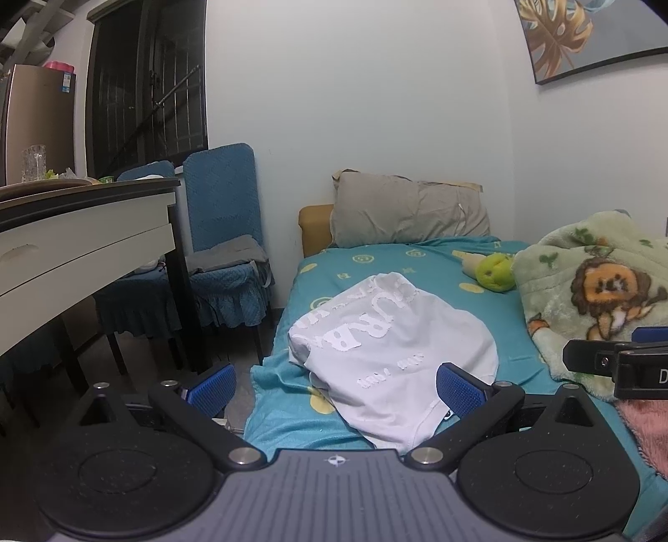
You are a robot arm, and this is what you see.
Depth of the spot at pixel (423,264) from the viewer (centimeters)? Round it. 102 centimeters
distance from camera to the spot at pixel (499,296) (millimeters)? 742 millimeters
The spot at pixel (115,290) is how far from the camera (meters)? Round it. 1.06 meters
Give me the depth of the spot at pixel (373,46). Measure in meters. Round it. 1.19 meters
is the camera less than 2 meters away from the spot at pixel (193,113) Yep
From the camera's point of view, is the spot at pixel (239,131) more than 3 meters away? Nope
